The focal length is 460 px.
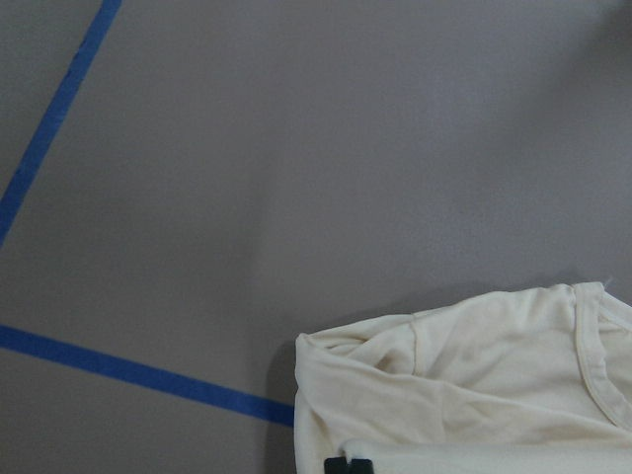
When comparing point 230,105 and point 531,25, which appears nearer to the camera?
point 230,105

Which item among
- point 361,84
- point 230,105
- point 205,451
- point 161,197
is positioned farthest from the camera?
point 361,84

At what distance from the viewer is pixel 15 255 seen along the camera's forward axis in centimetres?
23.1

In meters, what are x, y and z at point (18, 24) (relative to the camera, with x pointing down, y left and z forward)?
(-0.123, 0.169, 0.259)

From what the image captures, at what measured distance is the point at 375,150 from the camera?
0.951 feet

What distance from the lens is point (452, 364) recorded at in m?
0.263

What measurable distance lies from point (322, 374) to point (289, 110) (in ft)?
0.519

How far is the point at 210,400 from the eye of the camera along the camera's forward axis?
0.234 metres

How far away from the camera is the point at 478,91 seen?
0.318 meters

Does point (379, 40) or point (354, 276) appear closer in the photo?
point (354, 276)

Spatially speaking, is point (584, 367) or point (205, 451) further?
point (584, 367)

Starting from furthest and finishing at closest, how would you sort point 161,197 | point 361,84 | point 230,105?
point 361,84 > point 230,105 > point 161,197

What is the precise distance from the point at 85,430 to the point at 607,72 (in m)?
0.418

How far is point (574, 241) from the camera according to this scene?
0.304 m

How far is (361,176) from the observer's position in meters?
0.284

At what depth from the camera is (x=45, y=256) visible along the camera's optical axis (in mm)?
234

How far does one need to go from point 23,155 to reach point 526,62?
1.091 feet

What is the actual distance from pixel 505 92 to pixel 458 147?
0.200 ft

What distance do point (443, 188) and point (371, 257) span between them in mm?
69

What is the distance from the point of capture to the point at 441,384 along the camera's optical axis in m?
0.258

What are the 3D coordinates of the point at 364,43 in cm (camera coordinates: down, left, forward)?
(-13.1, -3.2, 30.7)

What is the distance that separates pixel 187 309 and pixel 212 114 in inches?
4.54

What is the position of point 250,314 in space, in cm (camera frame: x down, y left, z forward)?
(4.1, 3.6, 24.9)
